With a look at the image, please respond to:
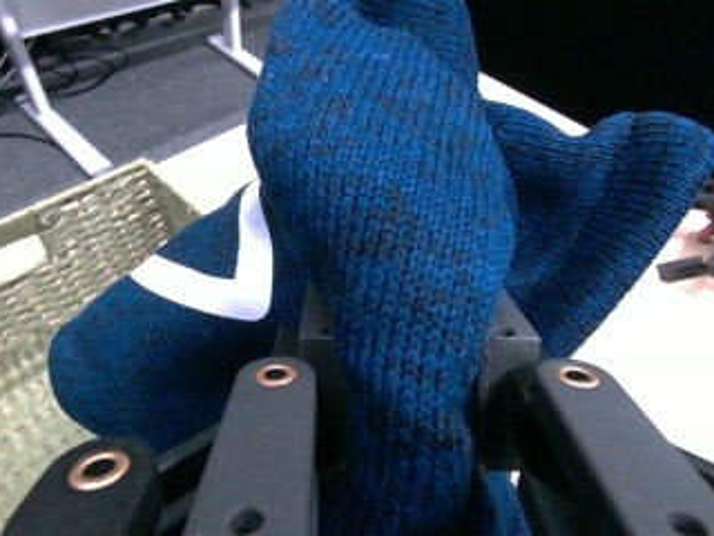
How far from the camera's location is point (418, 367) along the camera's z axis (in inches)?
2.94

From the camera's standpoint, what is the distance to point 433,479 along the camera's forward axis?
0.075m

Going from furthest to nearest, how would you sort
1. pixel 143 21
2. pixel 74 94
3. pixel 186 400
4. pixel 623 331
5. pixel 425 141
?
pixel 143 21 > pixel 74 94 > pixel 623 331 > pixel 186 400 > pixel 425 141

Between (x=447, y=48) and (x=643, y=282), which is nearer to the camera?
(x=447, y=48)

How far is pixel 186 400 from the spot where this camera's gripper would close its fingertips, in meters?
0.066

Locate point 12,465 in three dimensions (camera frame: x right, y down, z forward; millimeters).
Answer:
(-229, 131, 318)

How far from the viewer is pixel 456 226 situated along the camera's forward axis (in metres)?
0.081

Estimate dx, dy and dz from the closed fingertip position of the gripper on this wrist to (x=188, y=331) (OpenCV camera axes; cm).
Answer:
(-5.3, 0.9, 1.2)

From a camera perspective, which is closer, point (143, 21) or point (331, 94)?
point (331, 94)

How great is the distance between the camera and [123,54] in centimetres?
191.0

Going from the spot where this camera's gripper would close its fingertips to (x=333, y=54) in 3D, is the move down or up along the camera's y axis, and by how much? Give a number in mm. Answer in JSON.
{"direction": "up", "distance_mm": 49}

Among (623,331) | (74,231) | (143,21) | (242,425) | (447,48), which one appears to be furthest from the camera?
(143,21)

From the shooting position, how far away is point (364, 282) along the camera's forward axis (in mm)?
78

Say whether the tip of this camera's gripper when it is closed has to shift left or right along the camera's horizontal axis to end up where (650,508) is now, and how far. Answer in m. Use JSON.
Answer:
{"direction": "right", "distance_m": 0.021}

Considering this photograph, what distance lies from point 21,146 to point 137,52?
61.2cm

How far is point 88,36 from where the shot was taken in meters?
1.934

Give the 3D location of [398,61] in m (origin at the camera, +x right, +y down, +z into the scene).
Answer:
(0.008, -0.041, 0.095)

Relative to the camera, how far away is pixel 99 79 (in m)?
1.797

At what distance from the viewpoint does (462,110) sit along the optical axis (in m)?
0.093

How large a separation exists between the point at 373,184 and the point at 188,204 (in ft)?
0.959

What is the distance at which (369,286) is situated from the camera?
0.077 meters

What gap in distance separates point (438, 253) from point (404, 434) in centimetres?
2.9

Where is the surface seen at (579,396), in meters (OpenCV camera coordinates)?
(0.031, 0.018, 0.067)

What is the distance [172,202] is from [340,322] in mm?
318

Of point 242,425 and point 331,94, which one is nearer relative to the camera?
point 242,425

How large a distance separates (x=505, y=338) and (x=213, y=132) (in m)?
1.740

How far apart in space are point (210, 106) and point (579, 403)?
74.35 inches
